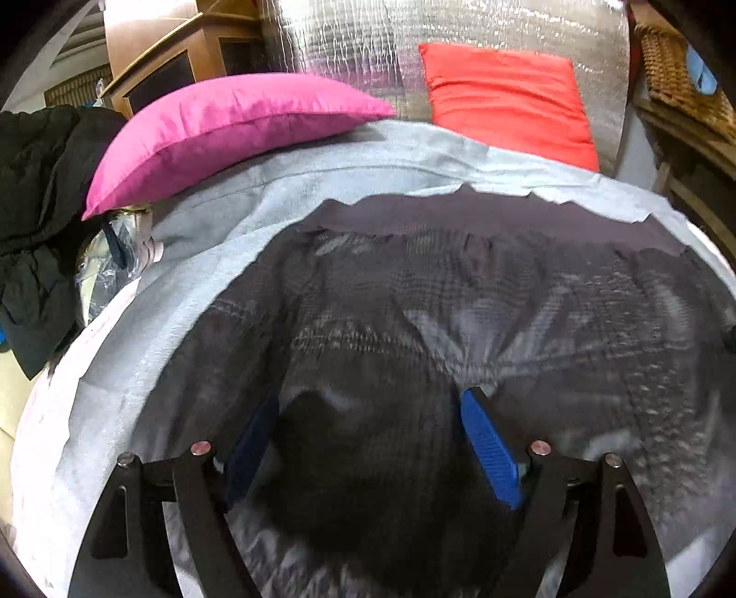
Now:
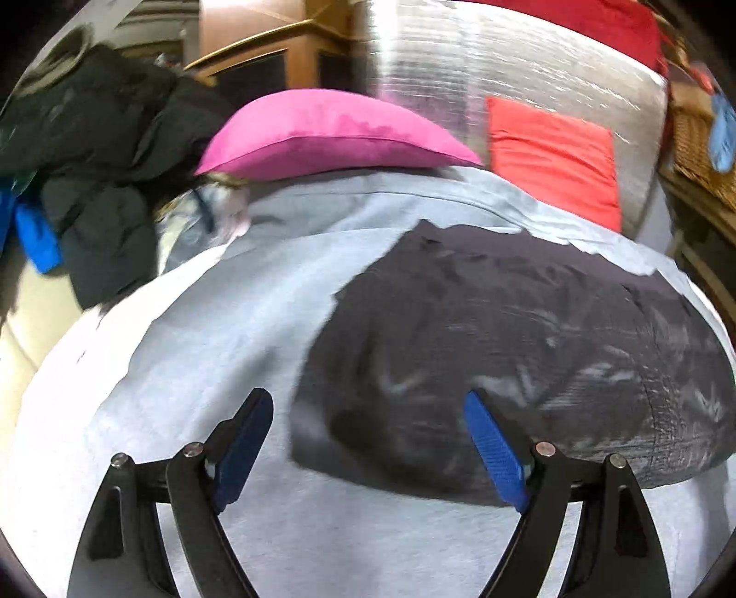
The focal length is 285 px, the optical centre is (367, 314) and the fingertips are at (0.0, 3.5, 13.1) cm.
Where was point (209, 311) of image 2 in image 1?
[114, 363]
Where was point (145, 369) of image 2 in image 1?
[77, 433]
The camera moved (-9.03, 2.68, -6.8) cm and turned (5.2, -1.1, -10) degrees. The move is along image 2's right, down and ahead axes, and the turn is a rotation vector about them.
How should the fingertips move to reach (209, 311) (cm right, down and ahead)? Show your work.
Same point in image 1: (114, 363)
Lens distortion: too large to triangulate
Estimated depth ≈ 26.8 cm
Right of the camera ≈ -16.8 cm
Down from the camera ≈ -0.3 cm
Offset = (right, down, depth) - fingertips = (-16.8, -0.3, 26.8) - (0.0, 3.5, 13.1) = (-16.8, -3.8, 13.7) cm
Between the fingers? no
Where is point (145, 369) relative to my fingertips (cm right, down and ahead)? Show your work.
Same point in image 1: (77, 433)
Lens distortion: too large to triangulate
Estimated depth ≈ 20.9 cm
Right of the camera ≈ -21.6 cm
Down from the camera ≈ 5.3 cm
Offset = (right, down, depth) - fingertips = (-21.6, 5.3, 20.9) - (0.0, 3.5, 13.1) = (-21.6, 1.8, 7.8) cm
Between the fingers? no
